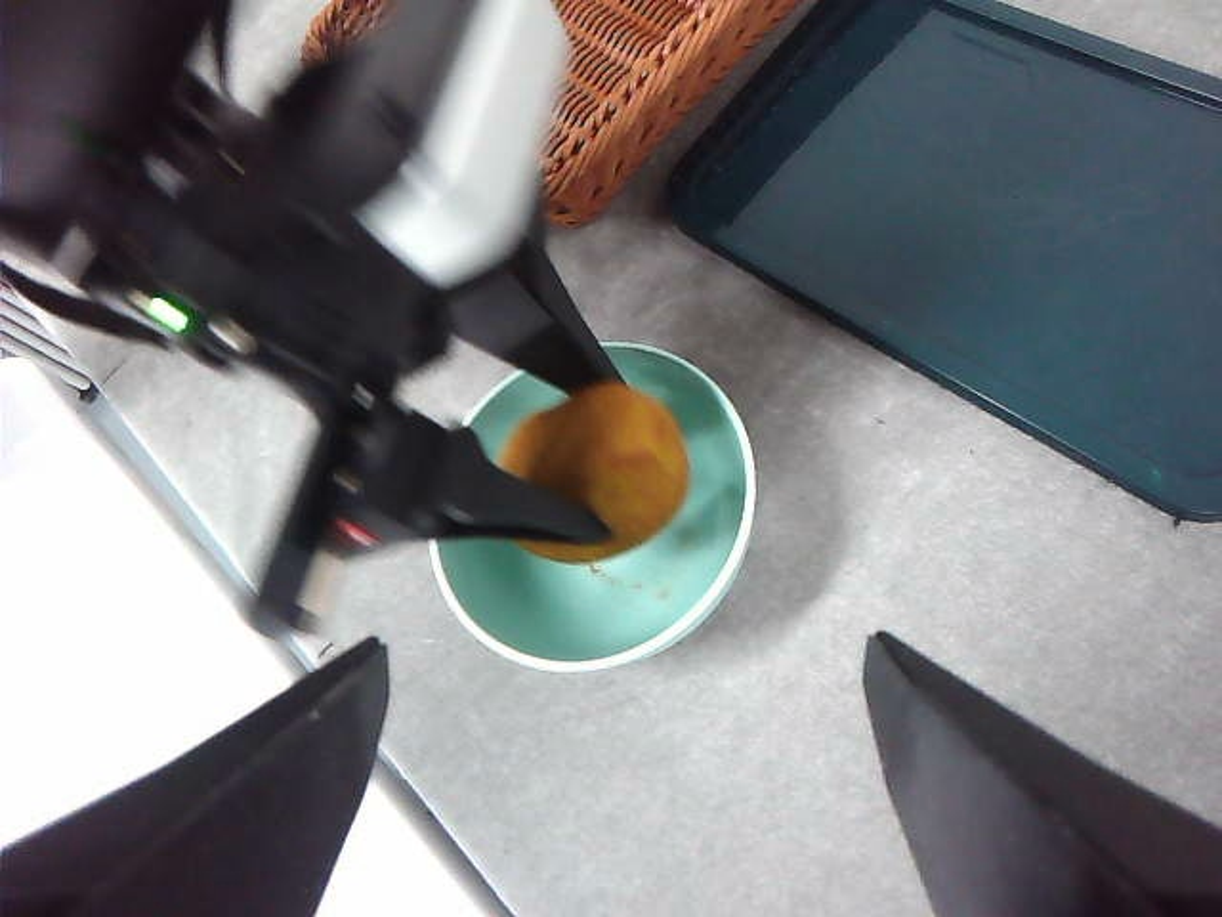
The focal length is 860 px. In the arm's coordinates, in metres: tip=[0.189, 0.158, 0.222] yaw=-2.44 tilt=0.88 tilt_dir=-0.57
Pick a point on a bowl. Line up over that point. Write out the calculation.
Bowl: at (608, 612)
Where the gripper would land: (815, 791)
Gap right in the image ≈ -0.071 m
Gap up in the image ≈ 0.064 m
Image right, in the arm's axes = (cos(yaw), sin(yaw)) = (cos(-2.44), sin(-2.44)) = (-0.764, -0.645)
Image up, in the arm's axes = (-sin(yaw), cos(yaw)) = (0.645, -0.764)
Move = gap right × image right + gap up × image up = -0.071 × (-0.764, -0.645) + 0.064 × (0.645, -0.764) = (0.096, -0.003) m
Goal = tip + move = (0.189, 0.158) + (0.096, -0.003) = (0.285, 0.155) m
Distance to move = √(0.096² + (-0.003)²) = 0.096 m
Lined up before moving (within 0.02 m)? 0.096 ≥ 0.02, so no
